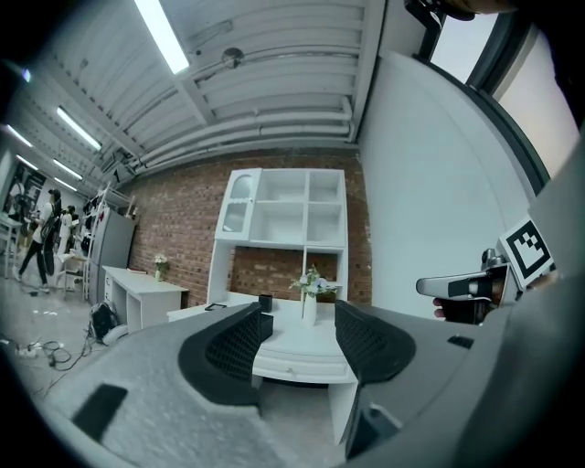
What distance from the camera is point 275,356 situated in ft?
1.36

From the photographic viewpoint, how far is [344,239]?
0.89m

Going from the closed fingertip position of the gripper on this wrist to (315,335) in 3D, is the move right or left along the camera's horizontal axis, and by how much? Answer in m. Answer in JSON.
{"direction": "right", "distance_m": 0.094}

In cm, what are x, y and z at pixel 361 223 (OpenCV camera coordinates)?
(61.4, -10.0, 121.0)

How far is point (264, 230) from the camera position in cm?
120.7

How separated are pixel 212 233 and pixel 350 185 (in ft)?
5.01

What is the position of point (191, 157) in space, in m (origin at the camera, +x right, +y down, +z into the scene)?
(-1.593, -1.177, 1.662)

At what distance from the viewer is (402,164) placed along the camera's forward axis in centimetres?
66.5

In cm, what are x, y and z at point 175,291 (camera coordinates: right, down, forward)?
(-115.5, 55.2, 103.2)

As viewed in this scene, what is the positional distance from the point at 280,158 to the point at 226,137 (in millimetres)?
704

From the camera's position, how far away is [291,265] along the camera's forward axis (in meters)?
1.17

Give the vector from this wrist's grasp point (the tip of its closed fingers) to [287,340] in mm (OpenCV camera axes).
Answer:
(-44, 428, 423)

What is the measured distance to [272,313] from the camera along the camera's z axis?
902 mm

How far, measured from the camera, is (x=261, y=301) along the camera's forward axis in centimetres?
91.1

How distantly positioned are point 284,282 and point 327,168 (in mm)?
1244

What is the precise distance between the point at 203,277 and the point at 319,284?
1185 mm

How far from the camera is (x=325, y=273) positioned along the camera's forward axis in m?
1.13

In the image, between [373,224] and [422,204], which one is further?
[373,224]

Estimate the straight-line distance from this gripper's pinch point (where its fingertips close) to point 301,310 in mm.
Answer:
1027

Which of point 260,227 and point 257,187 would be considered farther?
point 260,227

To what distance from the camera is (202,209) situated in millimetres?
1420

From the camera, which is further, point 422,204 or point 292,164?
point 292,164

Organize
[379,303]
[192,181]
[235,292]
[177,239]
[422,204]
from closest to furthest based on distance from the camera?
[422,204] → [379,303] → [235,292] → [177,239] → [192,181]

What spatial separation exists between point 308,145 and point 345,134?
46.2 cm

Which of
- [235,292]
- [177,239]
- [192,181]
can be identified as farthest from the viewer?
[192,181]

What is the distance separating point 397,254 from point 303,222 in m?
0.65

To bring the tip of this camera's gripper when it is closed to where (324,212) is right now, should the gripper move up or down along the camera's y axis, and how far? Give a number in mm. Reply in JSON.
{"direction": "up", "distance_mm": 233}
